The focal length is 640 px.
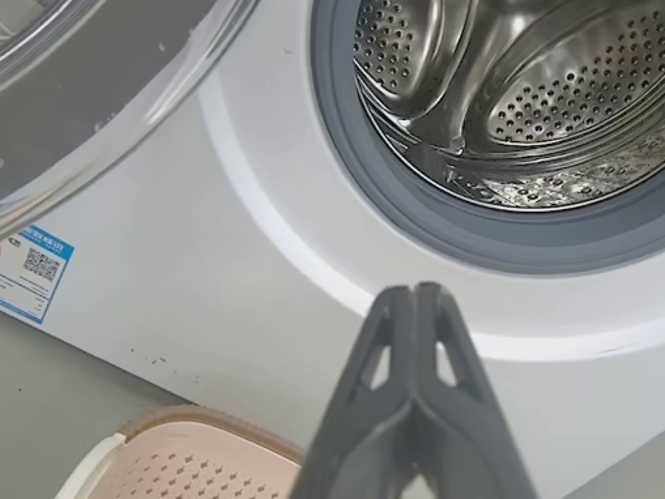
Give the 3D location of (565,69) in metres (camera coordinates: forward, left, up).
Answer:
(0.784, -0.291, 0.227)

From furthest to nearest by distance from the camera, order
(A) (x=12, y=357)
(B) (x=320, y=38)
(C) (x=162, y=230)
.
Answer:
(A) (x=12, y=357)
(C) (x=162, y=230)
(B) (x=320, y=38)

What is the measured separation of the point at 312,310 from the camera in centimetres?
55.6

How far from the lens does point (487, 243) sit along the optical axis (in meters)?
0.512

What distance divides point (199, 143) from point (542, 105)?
505 millimetres

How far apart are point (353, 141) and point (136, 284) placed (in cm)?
23.2

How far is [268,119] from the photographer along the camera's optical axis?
485 mm

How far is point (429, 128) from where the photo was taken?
86.9 centimetres

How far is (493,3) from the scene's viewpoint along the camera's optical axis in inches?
30.08

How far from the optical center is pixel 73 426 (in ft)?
2.033

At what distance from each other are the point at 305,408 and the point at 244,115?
0.957 ft

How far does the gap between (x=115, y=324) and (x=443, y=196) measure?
0.318 meters

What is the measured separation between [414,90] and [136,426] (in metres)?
0.551

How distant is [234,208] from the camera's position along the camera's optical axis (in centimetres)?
51.2

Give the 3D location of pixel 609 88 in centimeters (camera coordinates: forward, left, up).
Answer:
(78.4, -35.0, 20.6)

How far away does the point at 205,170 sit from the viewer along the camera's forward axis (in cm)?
49.7

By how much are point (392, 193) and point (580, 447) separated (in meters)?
0.319

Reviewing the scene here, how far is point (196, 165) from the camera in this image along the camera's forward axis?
1.626ft

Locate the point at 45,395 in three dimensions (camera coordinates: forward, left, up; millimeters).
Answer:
(630, 263, -135)

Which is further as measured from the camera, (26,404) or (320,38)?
(26,404)

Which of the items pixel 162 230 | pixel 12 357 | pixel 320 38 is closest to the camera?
pixel 320 38
